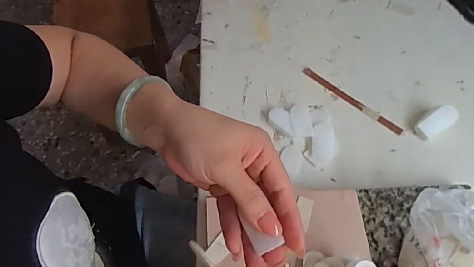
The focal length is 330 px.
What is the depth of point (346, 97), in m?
0.420
